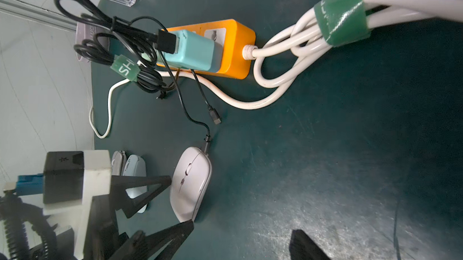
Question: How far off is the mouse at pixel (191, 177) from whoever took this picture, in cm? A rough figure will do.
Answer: 26 cm

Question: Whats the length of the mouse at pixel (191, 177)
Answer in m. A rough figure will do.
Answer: 0.10 m

